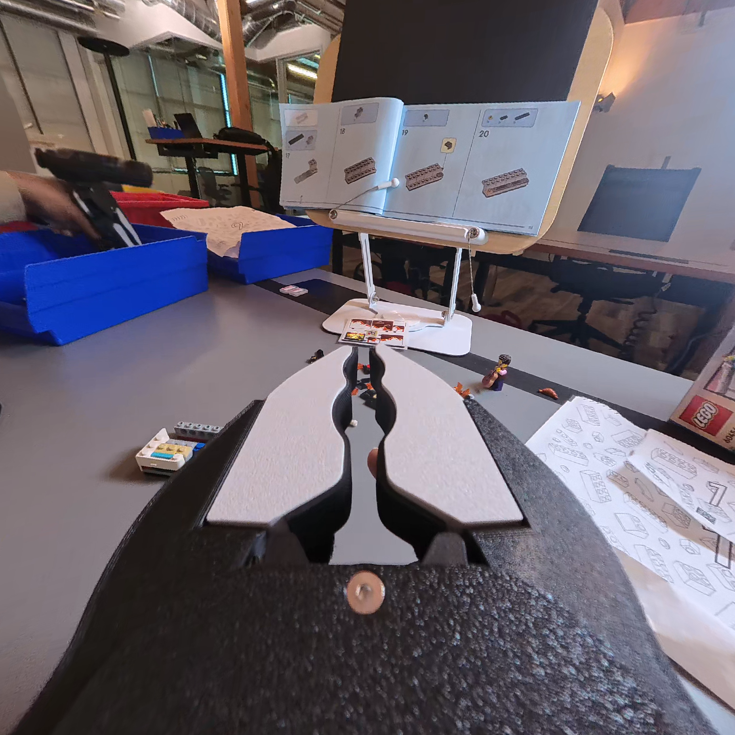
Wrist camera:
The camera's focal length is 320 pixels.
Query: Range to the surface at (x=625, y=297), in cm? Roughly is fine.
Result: 155 cm
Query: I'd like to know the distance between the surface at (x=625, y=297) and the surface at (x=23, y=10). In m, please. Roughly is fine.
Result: 7.78 m
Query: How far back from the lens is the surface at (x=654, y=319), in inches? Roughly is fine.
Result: 106 in
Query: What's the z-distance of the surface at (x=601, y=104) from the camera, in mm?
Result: 4576 mm
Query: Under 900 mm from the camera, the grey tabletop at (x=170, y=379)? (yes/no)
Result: yes
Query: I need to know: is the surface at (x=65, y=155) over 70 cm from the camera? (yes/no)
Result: no
